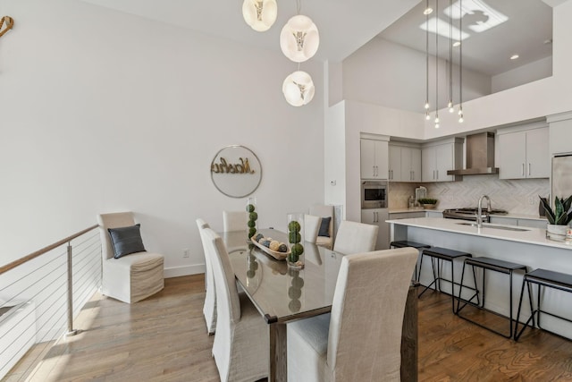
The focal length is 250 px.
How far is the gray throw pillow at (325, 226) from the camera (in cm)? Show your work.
Edge pixels: (325, 216), (323, 236)
Real size: about 34.6 cm
Apparent size = sqrt((325 - 323)^2 + (236 - 216)^2) = 20 px
Depth = focal length * real size / apparent size = 250 * 34.6 / 20 = 432.5 cm
